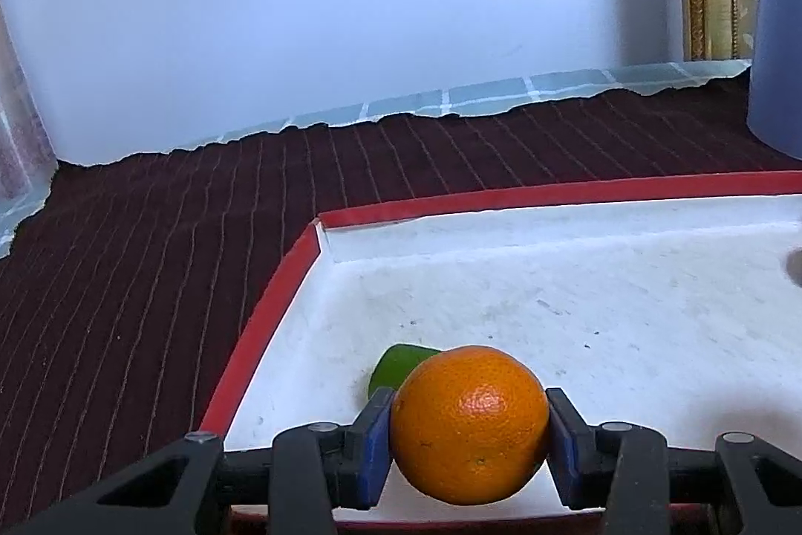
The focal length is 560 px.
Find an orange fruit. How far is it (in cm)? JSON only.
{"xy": [472, 411], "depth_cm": 12.2}
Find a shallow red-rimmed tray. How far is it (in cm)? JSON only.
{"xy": [670, 293], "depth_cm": 27.0}
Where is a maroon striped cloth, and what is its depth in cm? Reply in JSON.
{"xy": [93, 348], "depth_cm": 30.1}
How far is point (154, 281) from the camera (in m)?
0.35
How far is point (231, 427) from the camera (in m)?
0.21
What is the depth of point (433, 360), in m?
0.14
